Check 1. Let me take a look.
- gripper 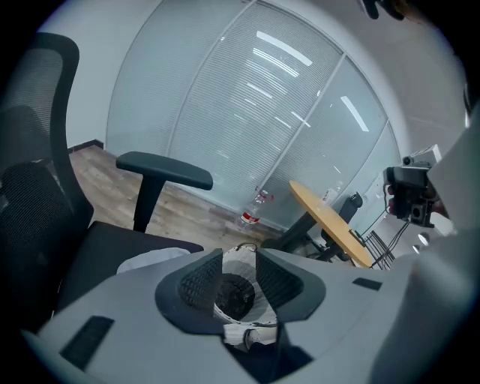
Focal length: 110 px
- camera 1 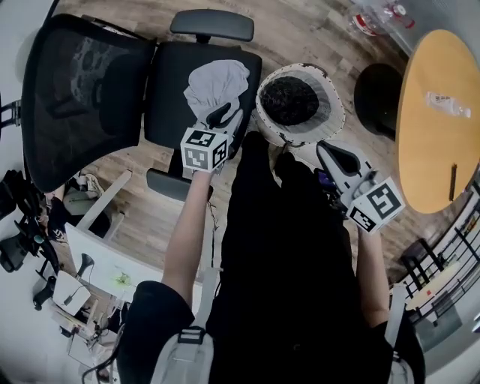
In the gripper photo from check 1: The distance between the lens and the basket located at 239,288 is 70.0 centimetres.
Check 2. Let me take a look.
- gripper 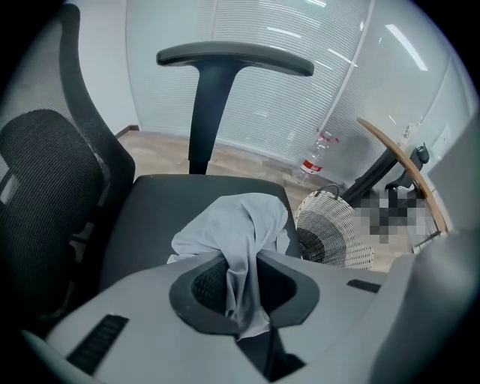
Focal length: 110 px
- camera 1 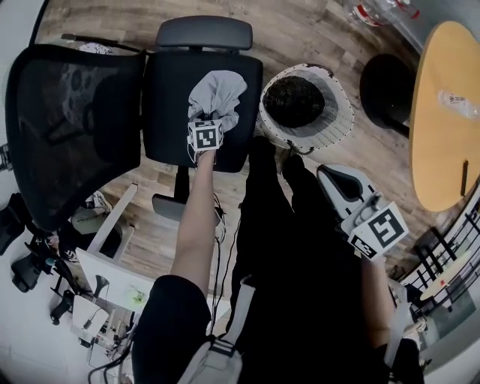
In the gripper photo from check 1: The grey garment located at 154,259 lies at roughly 26.4 centimetres from the camera.
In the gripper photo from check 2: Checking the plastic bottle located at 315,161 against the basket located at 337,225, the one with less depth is the basket.
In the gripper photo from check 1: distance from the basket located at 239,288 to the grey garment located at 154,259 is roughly 72.2 centimetres
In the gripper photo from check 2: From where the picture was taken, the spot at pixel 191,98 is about 88.0 centimetres away.
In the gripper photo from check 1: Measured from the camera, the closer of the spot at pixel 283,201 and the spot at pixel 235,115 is the spot at pixel 235,115.
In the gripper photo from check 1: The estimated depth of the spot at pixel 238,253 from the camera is 57.9 centimetres.
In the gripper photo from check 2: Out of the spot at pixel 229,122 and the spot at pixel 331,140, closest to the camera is the spot at pixel 331,140.
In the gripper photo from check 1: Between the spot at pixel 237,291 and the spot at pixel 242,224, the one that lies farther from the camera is the spot at pixel 242,224.
